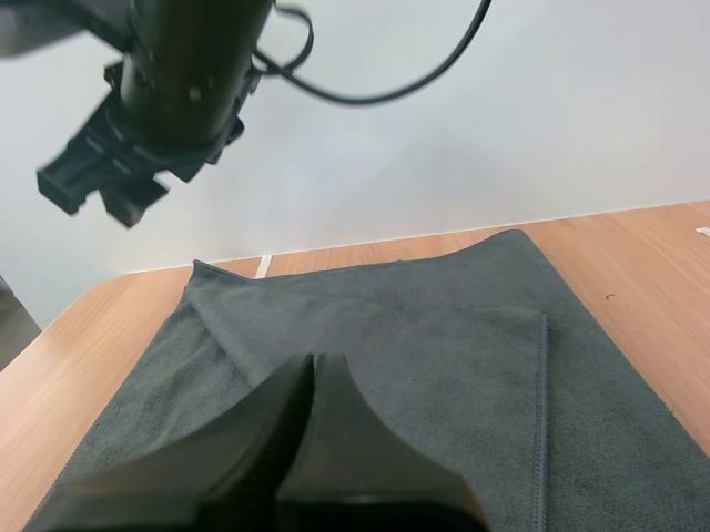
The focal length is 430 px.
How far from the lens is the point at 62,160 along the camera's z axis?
0.740 feet

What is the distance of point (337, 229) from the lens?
491 millimetres

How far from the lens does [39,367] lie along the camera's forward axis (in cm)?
38.4

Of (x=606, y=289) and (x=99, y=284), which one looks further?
(x=99, y=284)

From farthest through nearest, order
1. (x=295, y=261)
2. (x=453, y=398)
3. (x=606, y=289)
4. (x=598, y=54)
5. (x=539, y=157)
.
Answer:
(x=295, y=261) → (x=539, y=157) → (x=598, y=54) → (x=606, y=289) → (x=453, y=398)

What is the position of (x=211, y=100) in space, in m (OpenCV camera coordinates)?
(-0.079, -0.085, 0.225)

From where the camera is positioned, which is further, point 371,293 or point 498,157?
point 498,157

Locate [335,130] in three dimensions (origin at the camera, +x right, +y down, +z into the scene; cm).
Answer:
(-2.7, -13.3, 43.2)

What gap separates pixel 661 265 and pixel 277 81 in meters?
0.386

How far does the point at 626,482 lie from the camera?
215 mm

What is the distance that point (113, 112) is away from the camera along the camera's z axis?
0.774ft

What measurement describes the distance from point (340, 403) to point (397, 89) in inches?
14.88

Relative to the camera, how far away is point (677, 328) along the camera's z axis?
30.7 centimetres

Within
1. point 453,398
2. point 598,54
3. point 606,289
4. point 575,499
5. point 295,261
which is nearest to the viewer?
point 575,499

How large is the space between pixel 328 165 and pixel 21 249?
38.4 centimetres

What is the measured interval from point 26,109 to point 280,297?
315mm

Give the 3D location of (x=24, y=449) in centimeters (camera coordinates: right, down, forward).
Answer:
(-23.9, 13.2, 30.3)

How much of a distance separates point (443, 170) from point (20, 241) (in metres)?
0.494

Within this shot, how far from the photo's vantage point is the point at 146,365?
35.8 cm

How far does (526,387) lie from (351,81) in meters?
0.307

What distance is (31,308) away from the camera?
0.548 metres

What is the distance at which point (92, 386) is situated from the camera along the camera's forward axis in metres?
0.351

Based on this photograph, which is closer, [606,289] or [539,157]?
[606,289]
